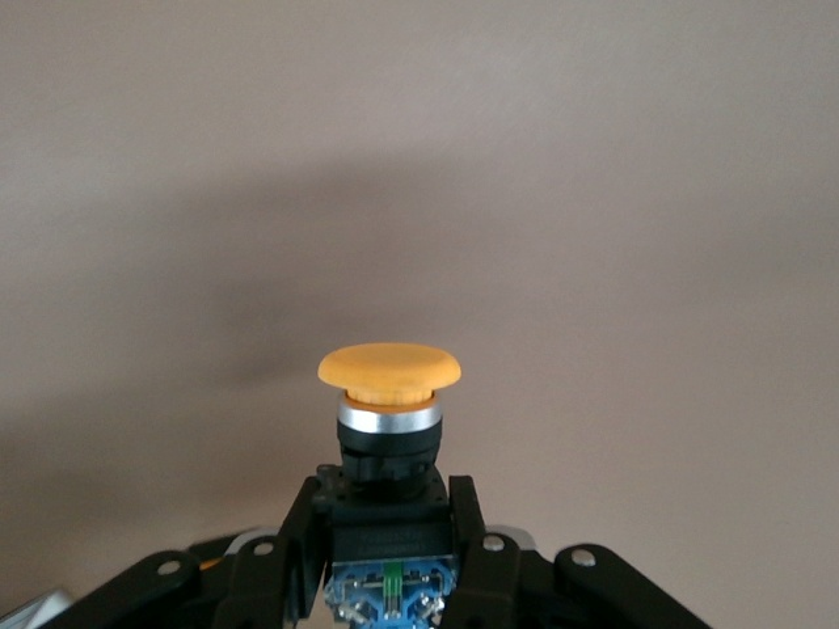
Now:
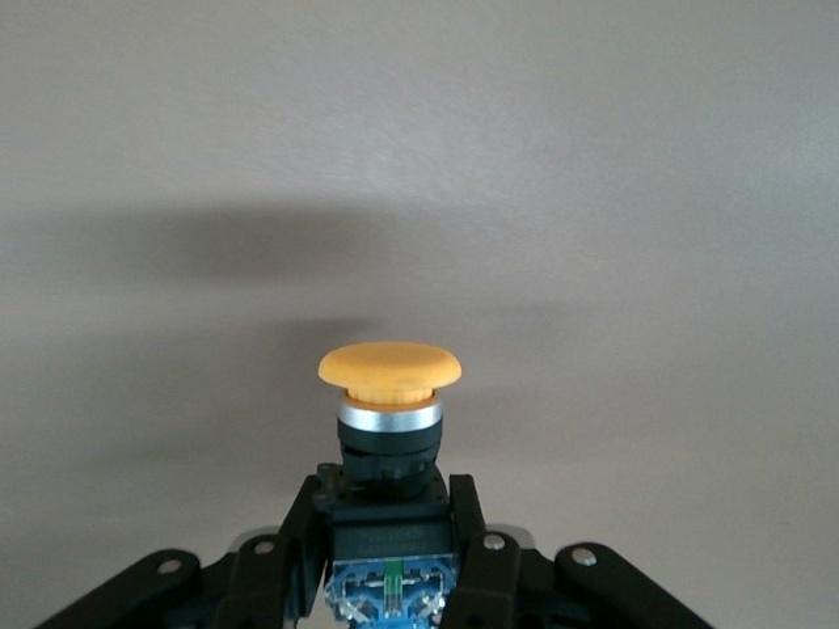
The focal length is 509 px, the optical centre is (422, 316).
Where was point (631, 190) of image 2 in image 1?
[798, 43]
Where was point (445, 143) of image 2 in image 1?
[678, 33]
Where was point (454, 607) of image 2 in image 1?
on the gripper
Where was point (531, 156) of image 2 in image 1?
[732, 32]
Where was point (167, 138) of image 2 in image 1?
[524, 54]
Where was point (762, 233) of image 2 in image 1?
out of view
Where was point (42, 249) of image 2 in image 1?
[460, 127]
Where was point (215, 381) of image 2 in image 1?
[547, 194]
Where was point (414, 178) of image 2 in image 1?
[660, 58]
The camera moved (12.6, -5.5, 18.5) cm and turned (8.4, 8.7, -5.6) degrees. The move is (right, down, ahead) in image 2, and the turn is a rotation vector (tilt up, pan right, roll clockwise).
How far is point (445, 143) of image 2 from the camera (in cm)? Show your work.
Match in image 1: (678, 33)
Lens distortion: small
With the camera's turn undone = (678, 33) rotated by (-8.4, -8.7, 5.6) degrees = (595, 157)
Disparity in x = 595 − 445 = 150 px
Pixels from centre = 595 − 422 = 173 px
Depth = (focal length × move right − pixels from centre × move ahead) ÷ disparity = (509 × 12.6 − 173 × 18.5) ÷ 150 = (6413.4 − 3200.5) ÷ 150 = 3212.9 ÷ 150 = 21.4 cm
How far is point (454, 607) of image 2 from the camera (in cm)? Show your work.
Match in image 1: it moves with the camera, so can't triangulate
Depth ≈ 8.8 cm
